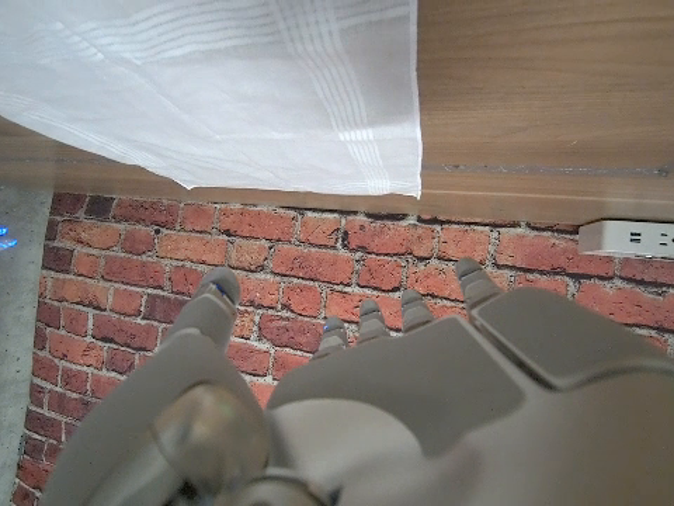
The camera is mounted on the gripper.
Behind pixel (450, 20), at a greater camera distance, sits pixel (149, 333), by 57.2 cm.
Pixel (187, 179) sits 51.4 cm from the camera.
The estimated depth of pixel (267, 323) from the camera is 67.4 cm.
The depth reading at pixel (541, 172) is 34.1 cm.
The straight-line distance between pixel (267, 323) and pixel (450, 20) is 60.9 cm.
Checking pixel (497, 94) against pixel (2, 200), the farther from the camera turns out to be pixel (2, 200).
